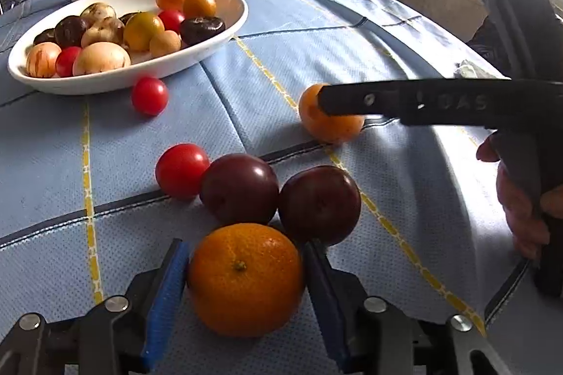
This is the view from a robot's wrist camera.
[INFO] line length the orange-yellow fruit at (244, 278) to the small red fruit at (65, 62): 23 cm
[INFO] breadth of the orange-yellow fruit at (244, 278): 4 cm
[INFO] closest to lens, the small red fruit at (65, 62) or the orange-yellow fruit at (244, 278): The orange-yellow fruit
